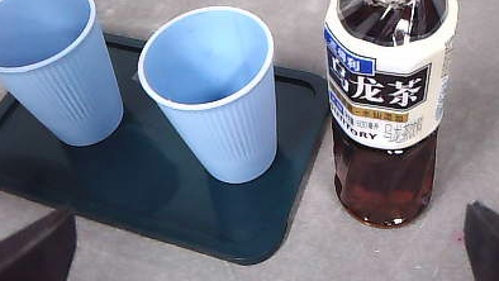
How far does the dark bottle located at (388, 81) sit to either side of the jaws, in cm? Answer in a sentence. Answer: Lining my fingers up with the dark bottle located at (388, 81) takes a sideways move of 5.2 cm to the right.
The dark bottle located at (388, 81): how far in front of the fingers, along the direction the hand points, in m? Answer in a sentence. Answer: In the pointing direction, the distance still to close between the jaws and the dark bottle located at (388, 81) is 0.135 m.
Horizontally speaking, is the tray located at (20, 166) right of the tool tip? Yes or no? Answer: No
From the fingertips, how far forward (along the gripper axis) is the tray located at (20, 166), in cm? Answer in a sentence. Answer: Looking down the gripper's axis, the fingertips are behind the tray located at (20, 166) by 28.2 cm.
